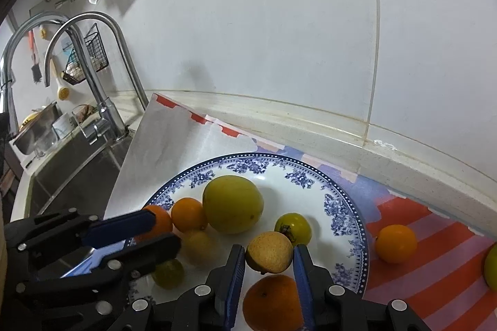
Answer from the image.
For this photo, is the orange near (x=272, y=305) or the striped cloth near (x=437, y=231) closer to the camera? orange
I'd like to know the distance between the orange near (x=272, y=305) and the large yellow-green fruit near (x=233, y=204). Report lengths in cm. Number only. 7.9
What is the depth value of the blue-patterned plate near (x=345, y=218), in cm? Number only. 17.0
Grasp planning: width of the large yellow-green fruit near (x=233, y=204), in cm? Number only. 5.0
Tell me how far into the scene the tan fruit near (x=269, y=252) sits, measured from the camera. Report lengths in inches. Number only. 4.5
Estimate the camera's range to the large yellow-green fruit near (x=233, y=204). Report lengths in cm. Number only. 15.7
